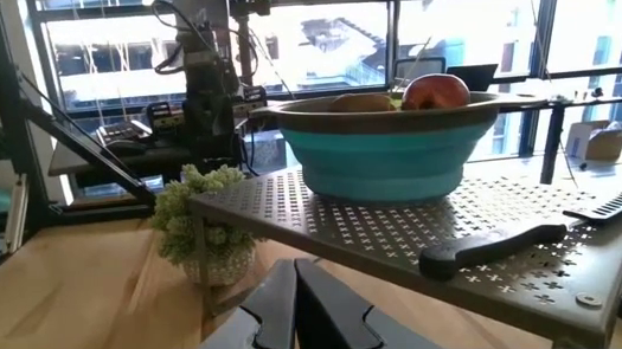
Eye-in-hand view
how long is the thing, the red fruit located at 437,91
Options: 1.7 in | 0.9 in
1.7 in
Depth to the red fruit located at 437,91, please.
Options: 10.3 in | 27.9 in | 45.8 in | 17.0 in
10.3 in
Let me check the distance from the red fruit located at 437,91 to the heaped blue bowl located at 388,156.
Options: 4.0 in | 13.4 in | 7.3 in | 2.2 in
2.2 in
